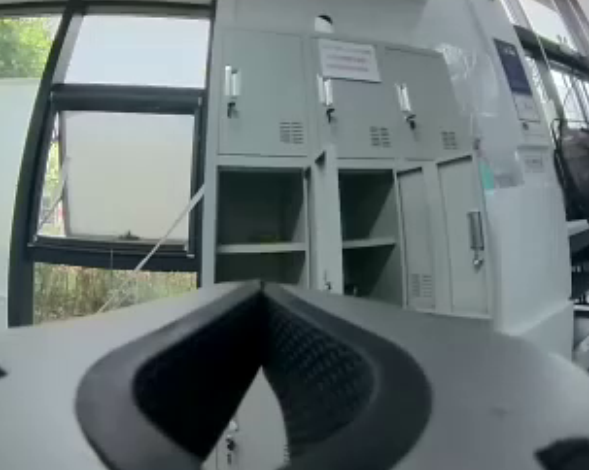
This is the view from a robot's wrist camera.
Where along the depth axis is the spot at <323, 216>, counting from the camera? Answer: Roughly 635 mm from the viewpoint.
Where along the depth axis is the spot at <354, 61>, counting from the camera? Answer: Roughly 855 mm from the viewpoint.
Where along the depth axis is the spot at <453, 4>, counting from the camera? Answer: Roughly 1627 mm from the viewpoint.
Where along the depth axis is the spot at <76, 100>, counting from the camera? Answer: Roughly 1208 mm from the viewpoint.
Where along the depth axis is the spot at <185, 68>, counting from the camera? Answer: Roughly 1455 mm from the viewpoint.
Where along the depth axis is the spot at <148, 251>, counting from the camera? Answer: Roughly 1350 mm from the viewpoint.
